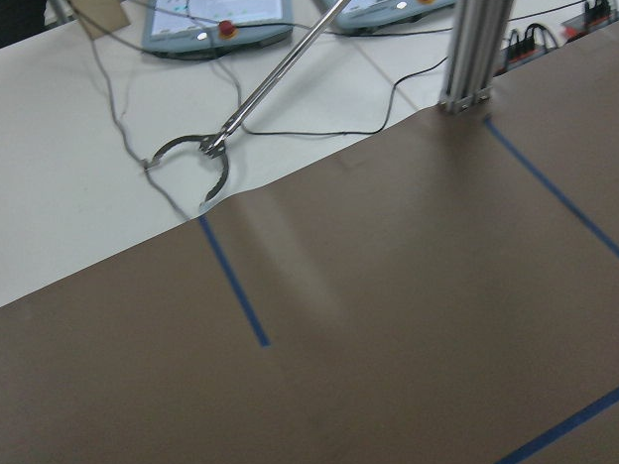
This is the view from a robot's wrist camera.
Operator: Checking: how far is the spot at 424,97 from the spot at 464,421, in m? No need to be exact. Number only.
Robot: 0.48
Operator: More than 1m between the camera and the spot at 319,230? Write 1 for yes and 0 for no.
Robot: 0
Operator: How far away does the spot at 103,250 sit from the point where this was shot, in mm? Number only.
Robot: 636
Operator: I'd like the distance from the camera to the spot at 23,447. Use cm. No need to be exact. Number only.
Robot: 47
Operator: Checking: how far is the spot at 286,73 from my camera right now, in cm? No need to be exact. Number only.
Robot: 83
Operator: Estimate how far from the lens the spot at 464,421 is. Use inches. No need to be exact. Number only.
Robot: 18
